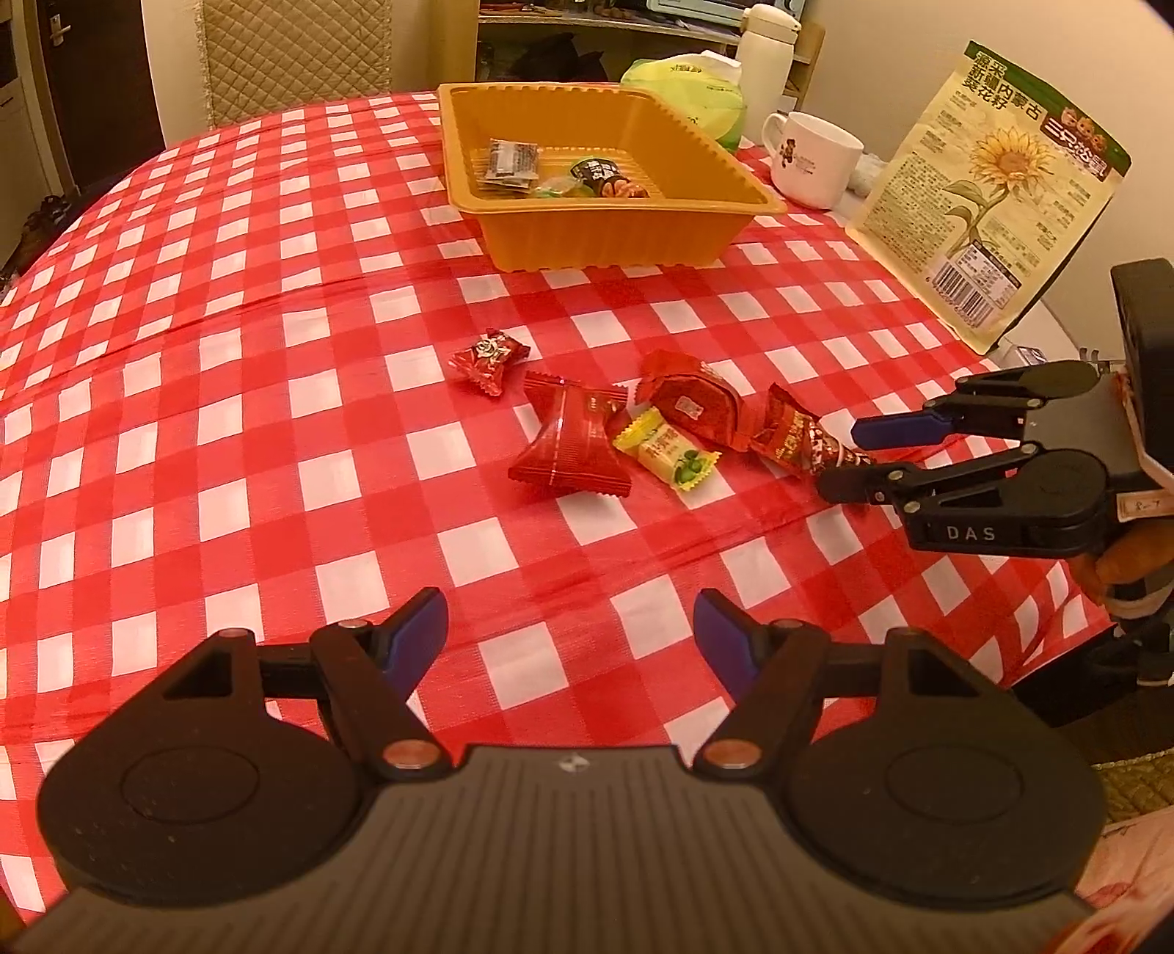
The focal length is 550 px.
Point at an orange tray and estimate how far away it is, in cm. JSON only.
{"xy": [674, 233], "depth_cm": 33.0}
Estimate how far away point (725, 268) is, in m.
0.38
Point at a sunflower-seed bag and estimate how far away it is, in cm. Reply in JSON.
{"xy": [960, 170], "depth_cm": 35.1}
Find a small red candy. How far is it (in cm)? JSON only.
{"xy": [483, 362], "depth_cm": 27.1}
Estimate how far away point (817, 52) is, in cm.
102.3
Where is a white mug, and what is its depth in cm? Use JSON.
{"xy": [813, 153], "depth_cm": 42.8}
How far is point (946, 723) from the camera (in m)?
0.05
